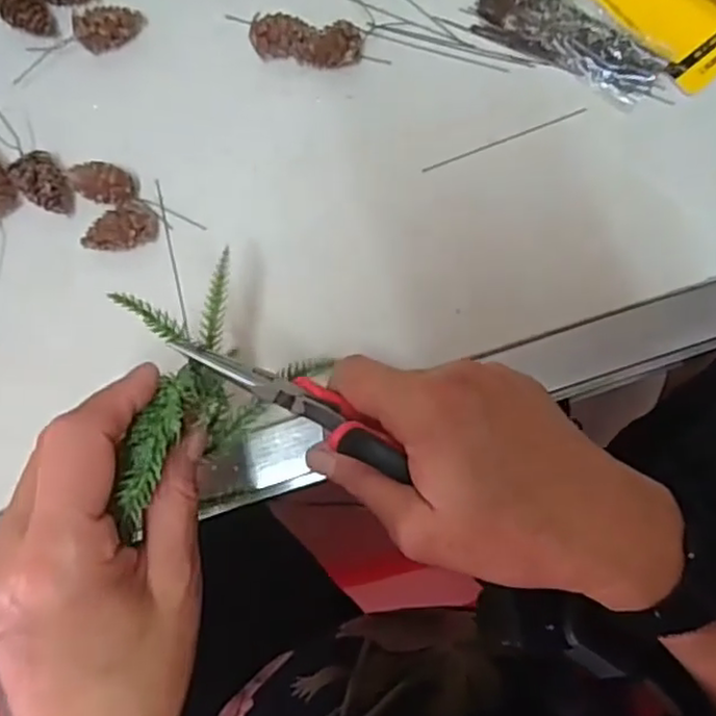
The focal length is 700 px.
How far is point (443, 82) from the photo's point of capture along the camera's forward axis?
391mm

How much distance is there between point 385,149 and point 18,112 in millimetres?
203

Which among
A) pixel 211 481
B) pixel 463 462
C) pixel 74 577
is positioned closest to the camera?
pixel 74 577

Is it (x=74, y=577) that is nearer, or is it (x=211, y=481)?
(x=74, y=577)

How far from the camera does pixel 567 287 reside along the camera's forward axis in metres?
0.374

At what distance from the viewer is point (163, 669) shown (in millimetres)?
241

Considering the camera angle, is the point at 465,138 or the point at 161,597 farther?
the point at 465,138

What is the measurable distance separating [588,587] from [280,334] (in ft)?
0.654

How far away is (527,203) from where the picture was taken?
0.384 metres

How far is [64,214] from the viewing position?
1.251 ft

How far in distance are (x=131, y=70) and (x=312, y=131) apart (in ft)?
0.365

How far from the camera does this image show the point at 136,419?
255 mm

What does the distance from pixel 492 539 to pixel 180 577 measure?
0.360 ft

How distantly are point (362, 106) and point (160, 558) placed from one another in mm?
263

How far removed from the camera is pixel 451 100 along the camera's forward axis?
390 mm

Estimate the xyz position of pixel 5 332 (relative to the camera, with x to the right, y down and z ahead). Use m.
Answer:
(-0.187, -0.014, 0.380)

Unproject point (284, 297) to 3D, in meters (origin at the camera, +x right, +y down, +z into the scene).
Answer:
(-0.039, -0.033, 0.374)

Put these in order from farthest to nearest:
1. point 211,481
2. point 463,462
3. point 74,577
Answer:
point 211,481
point 463,462
point 74,577

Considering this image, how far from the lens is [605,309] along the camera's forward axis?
1.216 feet

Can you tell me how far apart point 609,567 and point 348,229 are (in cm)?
22.3

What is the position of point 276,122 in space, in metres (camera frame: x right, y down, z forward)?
(-0.045, -0.132, 0.387)

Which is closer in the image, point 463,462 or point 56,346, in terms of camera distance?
point 463,462

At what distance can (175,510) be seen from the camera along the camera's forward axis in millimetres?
261
